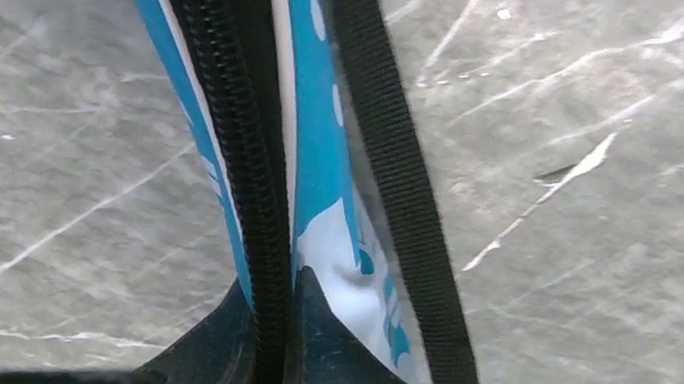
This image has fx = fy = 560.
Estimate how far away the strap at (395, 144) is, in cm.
23.1
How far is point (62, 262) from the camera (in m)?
0.289
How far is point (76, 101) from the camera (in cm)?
23.4
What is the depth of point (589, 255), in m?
0.257
